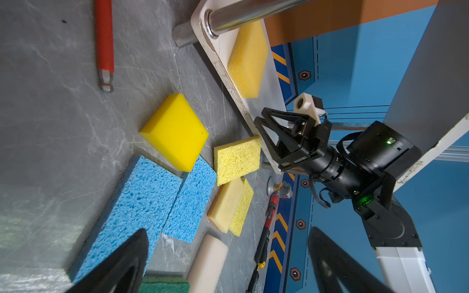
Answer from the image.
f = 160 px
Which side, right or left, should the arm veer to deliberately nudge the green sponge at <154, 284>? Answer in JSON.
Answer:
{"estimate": "left"}
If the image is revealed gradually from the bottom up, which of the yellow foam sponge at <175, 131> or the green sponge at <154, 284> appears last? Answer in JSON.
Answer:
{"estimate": "the yellow foam sponge"}
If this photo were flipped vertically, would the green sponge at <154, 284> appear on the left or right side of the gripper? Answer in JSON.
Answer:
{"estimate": "left"}
